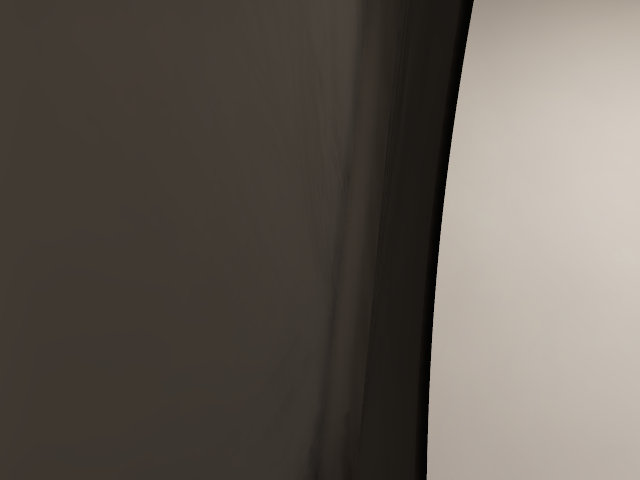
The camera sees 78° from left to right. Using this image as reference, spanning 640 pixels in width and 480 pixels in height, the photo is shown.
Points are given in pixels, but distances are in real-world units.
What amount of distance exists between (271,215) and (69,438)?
0.396 meters

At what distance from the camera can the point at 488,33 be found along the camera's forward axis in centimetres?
187.7

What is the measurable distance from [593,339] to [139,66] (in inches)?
75.98

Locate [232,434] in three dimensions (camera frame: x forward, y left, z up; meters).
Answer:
(0.495, 0.110, -0.245)

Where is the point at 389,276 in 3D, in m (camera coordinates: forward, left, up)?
(0.064, -0.011, -0.006)

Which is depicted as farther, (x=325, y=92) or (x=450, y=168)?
(x=450, y=168)

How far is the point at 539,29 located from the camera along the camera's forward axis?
1847mm

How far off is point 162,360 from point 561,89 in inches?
81.77

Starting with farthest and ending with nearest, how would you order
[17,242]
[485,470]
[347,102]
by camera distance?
1. [485,470]
2. [347,102]
3. [17,242]

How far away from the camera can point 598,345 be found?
1.621m

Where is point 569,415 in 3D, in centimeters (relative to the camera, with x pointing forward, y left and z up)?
(159.8, -101.3, -71.3)

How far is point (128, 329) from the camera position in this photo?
261mm

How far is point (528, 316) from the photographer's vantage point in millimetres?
1672

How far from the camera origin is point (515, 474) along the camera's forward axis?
1592 millimetres

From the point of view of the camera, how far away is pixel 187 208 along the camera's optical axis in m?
0.325

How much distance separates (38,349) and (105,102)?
0.441 feet

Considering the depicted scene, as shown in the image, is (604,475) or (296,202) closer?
(296,202)

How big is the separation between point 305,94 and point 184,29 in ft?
1.503

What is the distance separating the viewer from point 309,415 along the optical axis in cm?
122.1

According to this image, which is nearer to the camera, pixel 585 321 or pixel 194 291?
pixel 194 291

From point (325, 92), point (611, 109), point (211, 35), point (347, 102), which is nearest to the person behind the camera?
point (211, 35)

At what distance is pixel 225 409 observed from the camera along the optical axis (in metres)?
0.461

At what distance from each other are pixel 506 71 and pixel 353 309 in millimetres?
1317
